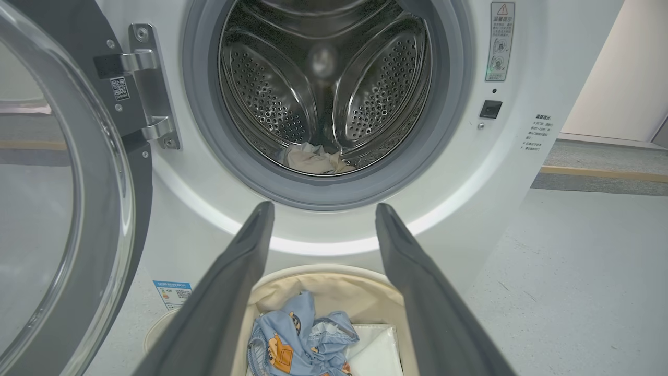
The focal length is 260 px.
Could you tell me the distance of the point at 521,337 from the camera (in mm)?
562

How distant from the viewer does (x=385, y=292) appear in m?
0.42

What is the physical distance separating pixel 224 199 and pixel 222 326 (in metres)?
0.34

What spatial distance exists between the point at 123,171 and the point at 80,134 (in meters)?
0.04

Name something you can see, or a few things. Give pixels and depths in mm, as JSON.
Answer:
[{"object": "blue cloth", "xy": [297, 345], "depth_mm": 371}, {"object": "steel drum", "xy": [323, 94], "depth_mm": 653}]

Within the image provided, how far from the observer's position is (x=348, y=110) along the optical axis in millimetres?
687

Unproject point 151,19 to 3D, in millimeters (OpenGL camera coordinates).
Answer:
(-183, 168, -252)

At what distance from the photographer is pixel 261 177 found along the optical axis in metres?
0.37

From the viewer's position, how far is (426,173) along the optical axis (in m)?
0.37

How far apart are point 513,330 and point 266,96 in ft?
2.66

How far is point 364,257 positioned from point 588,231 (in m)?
1.01

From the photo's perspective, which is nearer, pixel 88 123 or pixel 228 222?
pixel 88 123

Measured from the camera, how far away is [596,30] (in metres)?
0.25

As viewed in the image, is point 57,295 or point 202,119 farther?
point 202,119

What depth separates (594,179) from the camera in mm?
1113

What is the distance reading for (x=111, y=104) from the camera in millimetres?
231

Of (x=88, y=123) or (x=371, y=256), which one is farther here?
(x=371, y=256)

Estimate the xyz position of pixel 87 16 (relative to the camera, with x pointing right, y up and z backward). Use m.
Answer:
(-0.198, 0.137, -0.196)
